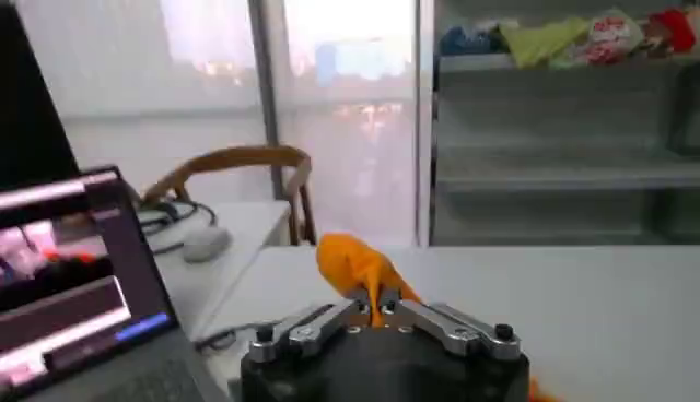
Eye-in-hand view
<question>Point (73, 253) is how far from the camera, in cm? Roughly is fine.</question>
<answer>Approximately 36 centimeters.</answer>
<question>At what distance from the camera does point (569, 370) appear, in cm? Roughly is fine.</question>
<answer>36 centimeters.</answer>
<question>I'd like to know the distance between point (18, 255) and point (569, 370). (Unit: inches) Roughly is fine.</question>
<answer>Close to 21 inches.</answer>
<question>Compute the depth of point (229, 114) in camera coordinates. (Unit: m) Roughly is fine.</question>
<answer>About 1.75 meters from the camera.</answer>
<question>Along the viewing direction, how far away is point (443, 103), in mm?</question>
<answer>It's about 1397 millimeters away.</answer>
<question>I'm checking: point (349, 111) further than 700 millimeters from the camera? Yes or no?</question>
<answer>yes</answer>
